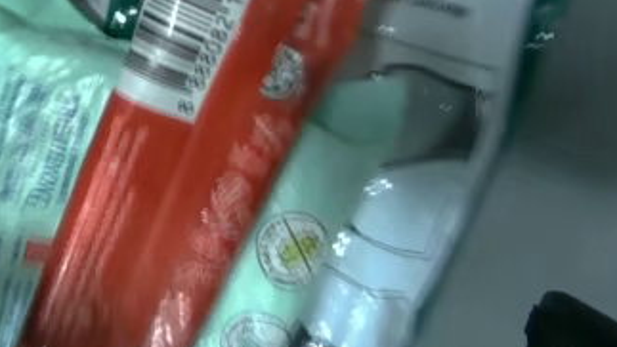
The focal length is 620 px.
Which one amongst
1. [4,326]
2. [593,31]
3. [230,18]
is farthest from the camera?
[593,31]

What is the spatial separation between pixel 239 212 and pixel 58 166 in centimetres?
3.1

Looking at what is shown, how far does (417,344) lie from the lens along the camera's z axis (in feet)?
0.455

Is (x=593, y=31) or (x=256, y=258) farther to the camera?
(x=593, y=31)

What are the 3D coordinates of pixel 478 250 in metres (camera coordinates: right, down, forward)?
(0.034, 0.015, 0.136)

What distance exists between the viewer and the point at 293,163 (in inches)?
3.96

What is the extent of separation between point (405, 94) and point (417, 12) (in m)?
0.015

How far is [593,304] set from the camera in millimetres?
140

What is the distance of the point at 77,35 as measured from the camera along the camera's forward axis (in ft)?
0.338

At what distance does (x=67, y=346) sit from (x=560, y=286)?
9.8cm

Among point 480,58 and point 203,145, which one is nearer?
point 203,145

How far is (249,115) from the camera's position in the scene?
9.0cm

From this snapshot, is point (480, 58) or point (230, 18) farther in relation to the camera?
point (480, 58)

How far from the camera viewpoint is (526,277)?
138 mm

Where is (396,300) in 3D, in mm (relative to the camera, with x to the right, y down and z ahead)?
(16, 24, 127)

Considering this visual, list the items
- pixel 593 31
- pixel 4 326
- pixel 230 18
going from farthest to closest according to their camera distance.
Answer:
pixel 593 31 → pixel 4 326 → pixel 230 18

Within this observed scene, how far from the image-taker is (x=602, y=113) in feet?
0.429

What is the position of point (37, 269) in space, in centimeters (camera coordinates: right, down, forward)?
(-4.6, 1.7, 10.2)

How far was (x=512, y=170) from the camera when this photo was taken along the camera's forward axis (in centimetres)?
13.3

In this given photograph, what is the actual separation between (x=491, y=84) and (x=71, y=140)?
75mm

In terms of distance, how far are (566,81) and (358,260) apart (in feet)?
0.177

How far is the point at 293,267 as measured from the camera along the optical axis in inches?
4.20

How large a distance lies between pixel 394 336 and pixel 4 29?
0.093m
